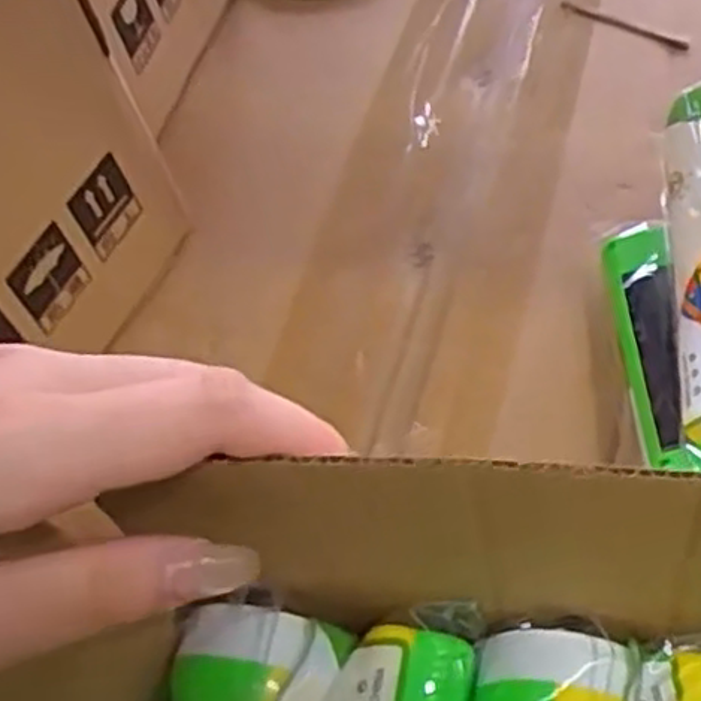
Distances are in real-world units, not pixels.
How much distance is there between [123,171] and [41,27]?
8.7cm

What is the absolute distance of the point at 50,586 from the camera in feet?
0.682

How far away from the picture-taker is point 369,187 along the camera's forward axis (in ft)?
1.707

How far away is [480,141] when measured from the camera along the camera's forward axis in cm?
51.5

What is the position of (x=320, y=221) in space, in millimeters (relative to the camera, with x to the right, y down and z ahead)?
(-13, -70, 512)

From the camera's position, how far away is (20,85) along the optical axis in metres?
0.392

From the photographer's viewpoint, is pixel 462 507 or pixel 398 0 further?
pixel 398 0

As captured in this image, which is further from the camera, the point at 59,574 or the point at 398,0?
the point at 398,0

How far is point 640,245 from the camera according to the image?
16.57 inches

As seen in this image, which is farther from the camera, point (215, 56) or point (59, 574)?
point (215, 56)

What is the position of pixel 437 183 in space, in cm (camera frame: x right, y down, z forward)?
(4.8, -9.1, 50.7)

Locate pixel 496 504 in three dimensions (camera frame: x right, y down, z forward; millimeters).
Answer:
(35, 36, 222)

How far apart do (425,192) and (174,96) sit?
159mm

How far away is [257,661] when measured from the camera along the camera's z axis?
27.4 centimetres

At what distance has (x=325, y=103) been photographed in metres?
0.563

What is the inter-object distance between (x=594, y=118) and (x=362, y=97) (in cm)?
13.8

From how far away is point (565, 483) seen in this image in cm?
20.2

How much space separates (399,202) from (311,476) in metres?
0.311

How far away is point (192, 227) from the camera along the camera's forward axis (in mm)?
514

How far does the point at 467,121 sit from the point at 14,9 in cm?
24.1

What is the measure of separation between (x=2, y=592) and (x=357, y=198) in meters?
0.345
